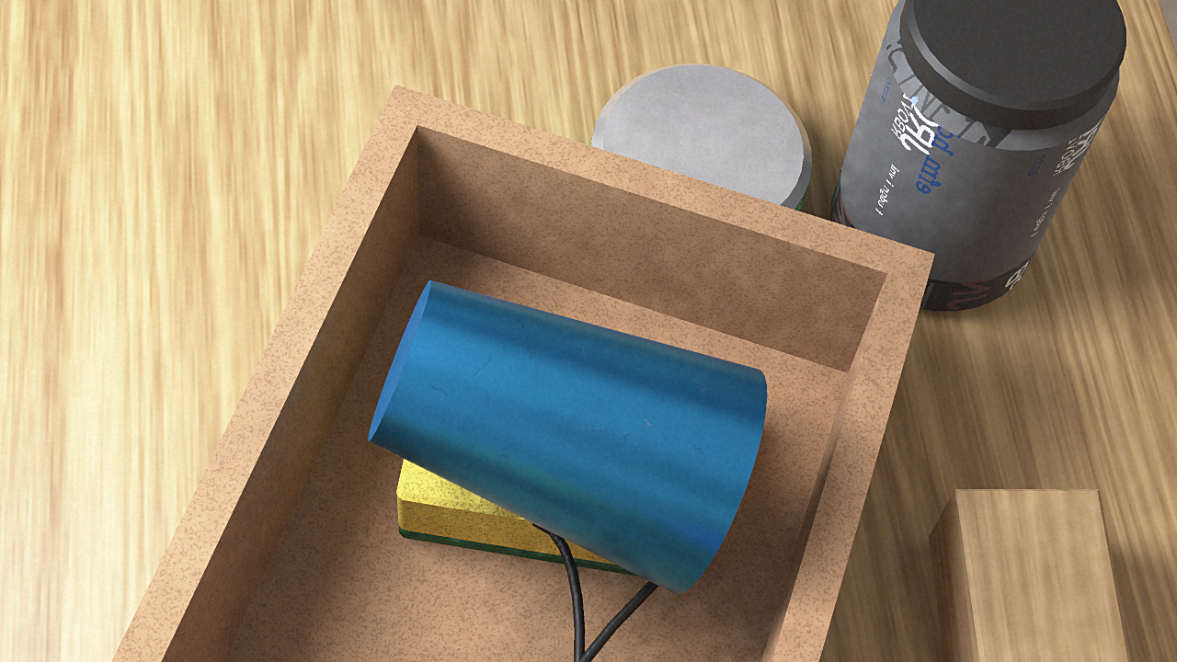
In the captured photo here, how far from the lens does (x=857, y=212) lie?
701 mm

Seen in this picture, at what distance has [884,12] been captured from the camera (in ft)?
2.615

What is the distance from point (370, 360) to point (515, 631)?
0.389 ft

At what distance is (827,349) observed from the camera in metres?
0.695

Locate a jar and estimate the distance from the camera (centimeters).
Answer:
[977,133], 62.4 centimeters

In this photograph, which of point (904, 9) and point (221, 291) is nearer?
point (904, 9)

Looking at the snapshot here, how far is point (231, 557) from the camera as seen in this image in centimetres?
59.7

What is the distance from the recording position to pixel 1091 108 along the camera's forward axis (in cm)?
62.5

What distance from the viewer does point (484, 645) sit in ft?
2.101

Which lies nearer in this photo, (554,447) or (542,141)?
(554,447)

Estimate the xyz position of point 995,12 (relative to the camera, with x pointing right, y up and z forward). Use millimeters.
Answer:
(137, 107, 628)

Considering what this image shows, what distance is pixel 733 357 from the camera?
0.704m

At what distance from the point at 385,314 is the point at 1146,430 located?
290 millimetres

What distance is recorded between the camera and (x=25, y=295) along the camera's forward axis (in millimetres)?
700

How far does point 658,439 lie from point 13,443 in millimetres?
253

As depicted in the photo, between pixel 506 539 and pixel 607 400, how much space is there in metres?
0.105

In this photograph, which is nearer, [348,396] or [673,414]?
[673,414]

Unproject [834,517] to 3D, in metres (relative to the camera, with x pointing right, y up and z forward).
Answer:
(0.078, -0.059, 0.594)
